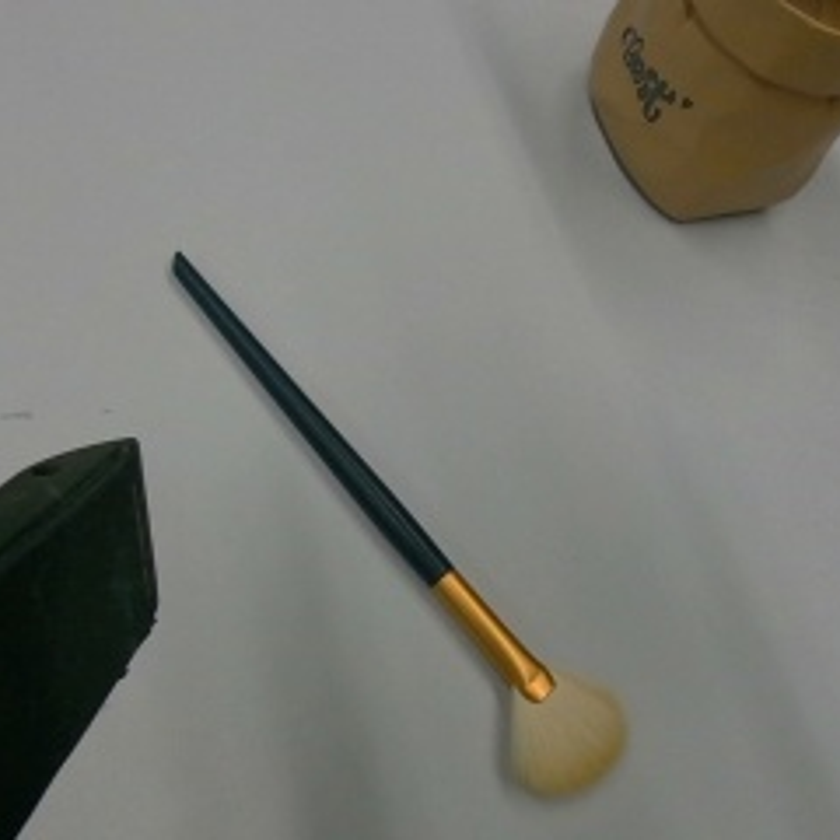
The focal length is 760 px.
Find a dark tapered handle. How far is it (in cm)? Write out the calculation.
Position in the image: (400, 530)
Opposite edges: (175, 258), (439, 575)
Apparent size = √((439 − 175)² + (575 − 258)²) = 413 px
Physical size ≈ 10.7 cm
Depth = focal length × physical size ÷ apparent size = 760 × 10.7 ÷ 413 = 19.7 cm
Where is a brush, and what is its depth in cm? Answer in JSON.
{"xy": [565, 708], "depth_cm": 17.3}
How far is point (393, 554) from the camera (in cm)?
18.2
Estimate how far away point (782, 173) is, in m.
0.23
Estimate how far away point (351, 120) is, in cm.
23.9
